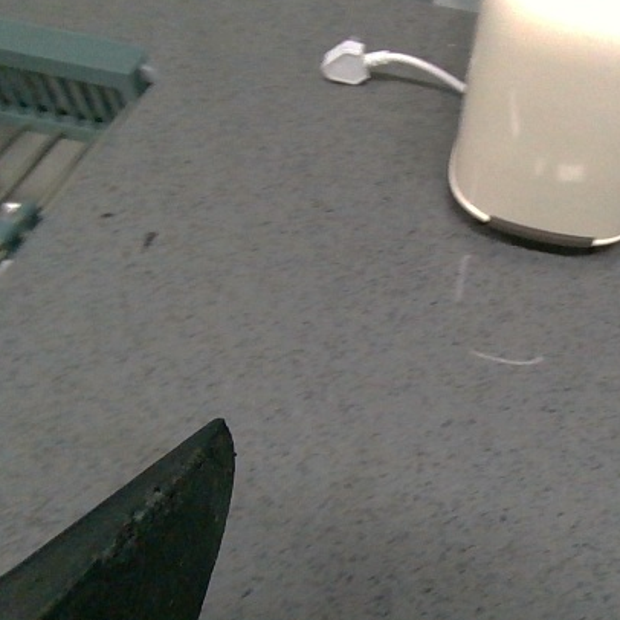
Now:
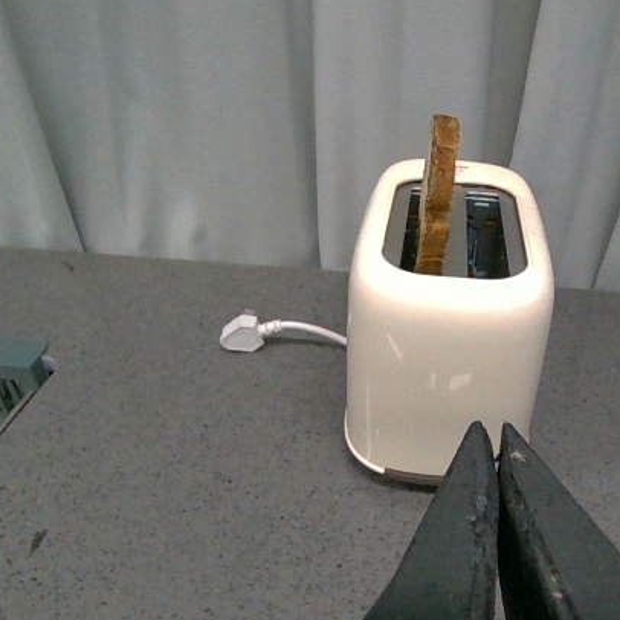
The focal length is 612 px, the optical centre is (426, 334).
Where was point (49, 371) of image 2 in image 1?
[148, 82]
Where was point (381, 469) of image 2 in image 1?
[485, 216]
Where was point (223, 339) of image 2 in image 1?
[326, 66]
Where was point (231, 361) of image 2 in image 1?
[332, 92]
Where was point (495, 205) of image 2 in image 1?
out of view
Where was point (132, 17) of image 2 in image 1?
out of view
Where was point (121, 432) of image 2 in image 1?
[222, 150]
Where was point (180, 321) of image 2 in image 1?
[280, 44]
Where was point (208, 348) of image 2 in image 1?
[309, 76]
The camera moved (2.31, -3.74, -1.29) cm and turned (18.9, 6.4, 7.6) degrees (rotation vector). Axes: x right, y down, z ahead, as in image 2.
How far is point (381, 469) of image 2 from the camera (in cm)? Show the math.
Match in image 1: (485, 216)
Lens distortion: small
Corrected for the turn = (485, 216) rotated by (-18.9, -6.4, -7.6) degrees = (413, 417)
Disparity in y = 417 - 469 = -52 px
Pixels from centre = 417 - 334 = 83 px
Depth = (focal length × move down - pixels from centre × move ahead) / disparity = (612 × (-3.74) - 83 × (-1.29)) / (-52) = (-2288.88 - (-107.07)) / (-52) = -2181.81 / (-52) = 42.0 cm
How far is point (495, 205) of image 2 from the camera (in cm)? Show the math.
Match in image 1: out of view, so can't triangulate
Estimated depth ≈ 47.5 cm
